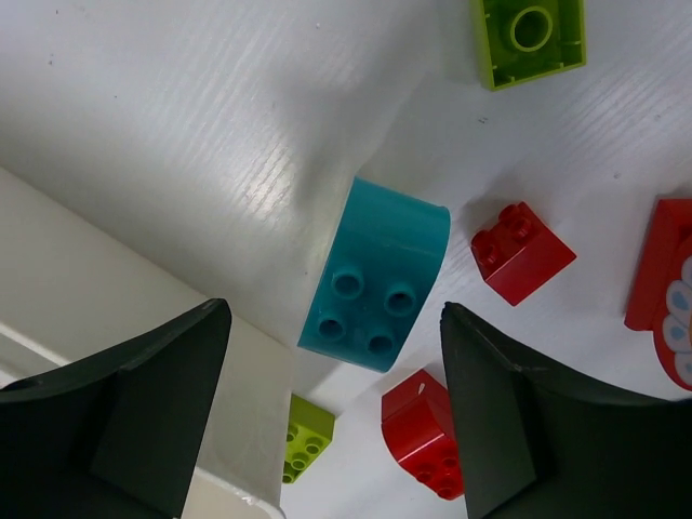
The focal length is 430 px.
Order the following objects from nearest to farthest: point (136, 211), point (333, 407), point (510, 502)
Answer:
point (510, 502) → point (136, 211) → point (333, 407)

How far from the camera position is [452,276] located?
0.672 ft

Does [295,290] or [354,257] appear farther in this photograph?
[295,290]

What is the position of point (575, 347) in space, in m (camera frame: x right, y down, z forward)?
(0.119, 0.043, 0.217)

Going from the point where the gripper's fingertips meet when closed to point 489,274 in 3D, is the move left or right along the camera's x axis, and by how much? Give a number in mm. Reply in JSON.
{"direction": "right", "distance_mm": 64}

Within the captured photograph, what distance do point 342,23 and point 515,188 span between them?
0.10 m

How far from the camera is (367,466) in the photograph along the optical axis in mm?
272

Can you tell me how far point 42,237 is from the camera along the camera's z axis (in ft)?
0.59

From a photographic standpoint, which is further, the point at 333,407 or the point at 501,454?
the point at 333,407

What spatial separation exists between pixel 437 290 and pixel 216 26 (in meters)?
0.15

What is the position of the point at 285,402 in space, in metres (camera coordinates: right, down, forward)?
(-0.028, 0.065, 0.199)

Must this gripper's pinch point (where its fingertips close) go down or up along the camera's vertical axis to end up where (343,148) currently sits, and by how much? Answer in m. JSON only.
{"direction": "up", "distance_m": 0.066}

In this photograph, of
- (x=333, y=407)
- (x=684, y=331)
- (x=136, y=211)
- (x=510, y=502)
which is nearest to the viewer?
(x=510, y=502)

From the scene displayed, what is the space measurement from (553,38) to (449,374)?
0.12 m

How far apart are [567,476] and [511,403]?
0.02m

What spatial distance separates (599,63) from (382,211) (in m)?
0.11

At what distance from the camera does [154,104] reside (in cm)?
18.0

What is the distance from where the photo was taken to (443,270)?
0.20 metres

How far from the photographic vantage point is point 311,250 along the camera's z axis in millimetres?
205

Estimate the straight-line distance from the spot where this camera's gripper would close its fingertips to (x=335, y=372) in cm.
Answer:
10.0

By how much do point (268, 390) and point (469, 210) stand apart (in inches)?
4.83

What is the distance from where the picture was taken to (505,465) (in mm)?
84

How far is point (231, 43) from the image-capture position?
167 mm

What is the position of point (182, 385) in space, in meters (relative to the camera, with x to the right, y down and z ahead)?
(-0.043, 0.032, 0.111)

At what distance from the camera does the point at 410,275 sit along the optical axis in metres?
0.12

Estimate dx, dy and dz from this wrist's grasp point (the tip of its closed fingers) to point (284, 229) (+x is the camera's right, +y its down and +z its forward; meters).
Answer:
(-0.023, -0.033, 0.052)
